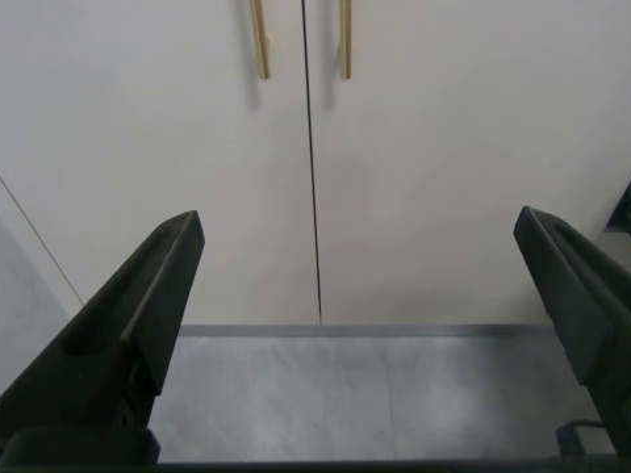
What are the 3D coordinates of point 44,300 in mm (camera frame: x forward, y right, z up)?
(659, -410, -97)

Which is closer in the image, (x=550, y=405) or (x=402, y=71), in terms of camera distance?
(x=402, y=71)

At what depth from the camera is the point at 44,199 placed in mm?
546

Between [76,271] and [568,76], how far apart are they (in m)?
0.680

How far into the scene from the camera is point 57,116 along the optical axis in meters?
0.467

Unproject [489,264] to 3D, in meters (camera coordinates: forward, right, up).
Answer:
(0.631, 0.260, -0.042)

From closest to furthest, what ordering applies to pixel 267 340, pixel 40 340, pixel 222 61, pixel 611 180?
1. pixel 222 61
2. pixel 611 180
3. pixel 40 340
4. pixel 267 340

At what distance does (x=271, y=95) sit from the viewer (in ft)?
1.468

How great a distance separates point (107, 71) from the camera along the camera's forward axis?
43.3cm

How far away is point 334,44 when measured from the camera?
0.409 m

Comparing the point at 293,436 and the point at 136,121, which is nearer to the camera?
the point at 136,121

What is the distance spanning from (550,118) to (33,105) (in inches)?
21.71

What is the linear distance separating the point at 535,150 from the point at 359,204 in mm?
216

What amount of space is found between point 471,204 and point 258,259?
0.303m

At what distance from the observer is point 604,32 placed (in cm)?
39.6

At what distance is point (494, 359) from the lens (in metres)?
0.800

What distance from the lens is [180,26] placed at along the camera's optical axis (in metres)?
0.402

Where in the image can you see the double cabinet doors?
(437, 158)
